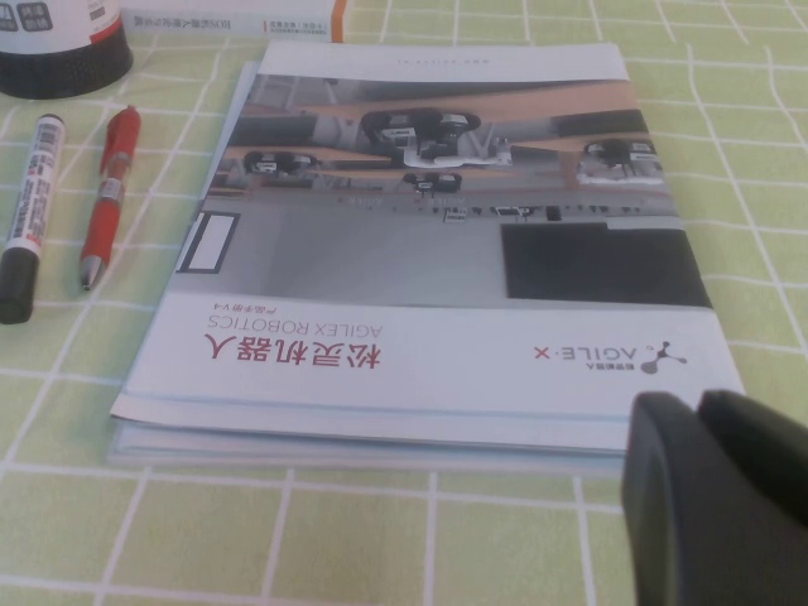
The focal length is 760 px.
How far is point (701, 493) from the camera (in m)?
0.081
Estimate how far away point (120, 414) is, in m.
0.252
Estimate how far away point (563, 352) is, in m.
0.279
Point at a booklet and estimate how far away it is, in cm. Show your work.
Pixel: (429, 253)
Opposite edges: (180, 252), (694, 258)
Span in the image = √((694 - 180)² + (258 - 252)²) = 514 px
Physical span ≈ 21.1 cm
Distance = focal length × physical span / span in the image = 760 × 21.1 / 514 = 31.2 cm
